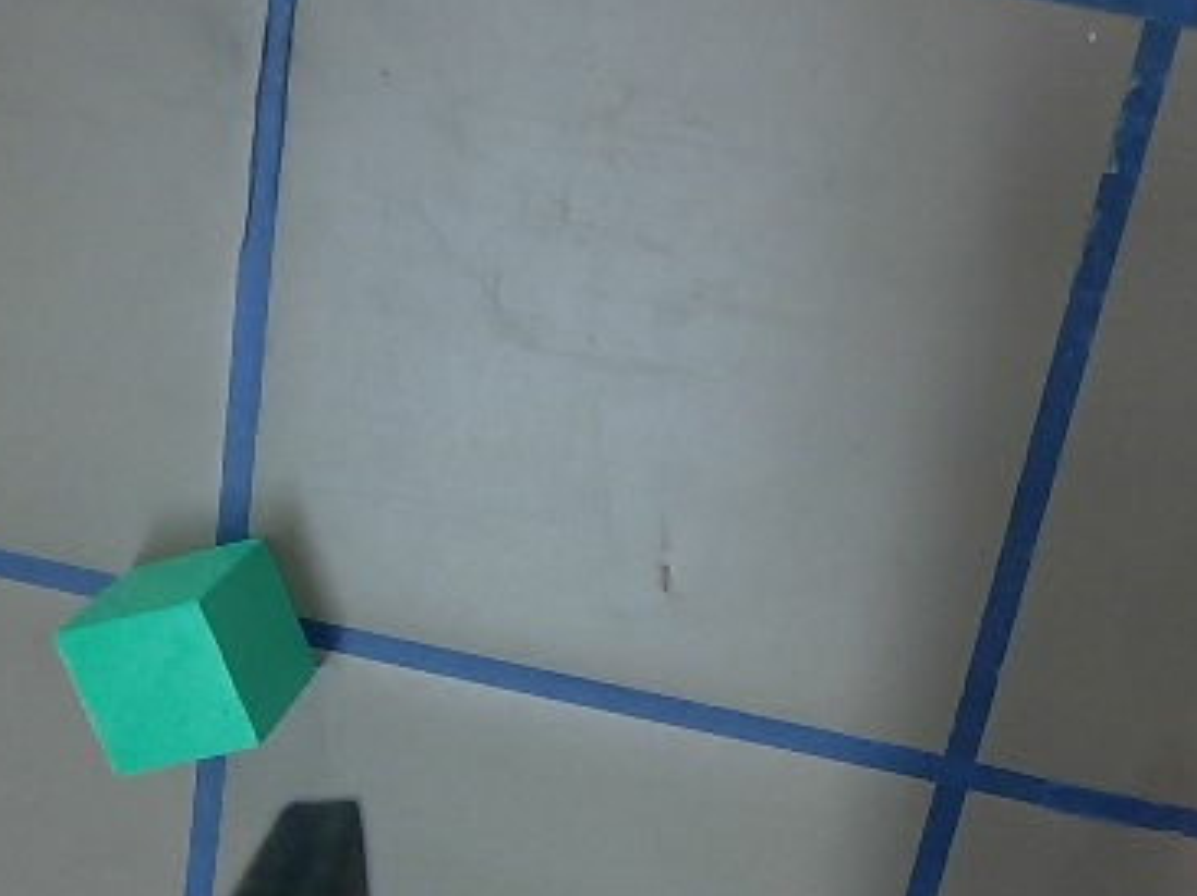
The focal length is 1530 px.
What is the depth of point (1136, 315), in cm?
43.3
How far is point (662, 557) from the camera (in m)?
0.473
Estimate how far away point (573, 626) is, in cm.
48.4
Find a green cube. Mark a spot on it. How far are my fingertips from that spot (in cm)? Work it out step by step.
Where the fingertips would meet: at (823, 827), depth: about 15.9 cm
Green cube: at (188, 658), depth: about 44.5 cm
Ahead = object depth - fingertip depth = 44.5 - 15.9 = 28.6 cm
Right of the fingertips: about -16.4 cm
Down from the fingertips: about 2.0 cm
Total distance = sqrt(ahead^2 + right^2 + down^2) = sqrt(28.6^2 + (-16.4)^2 + 2.0^2) = 33.0 cm
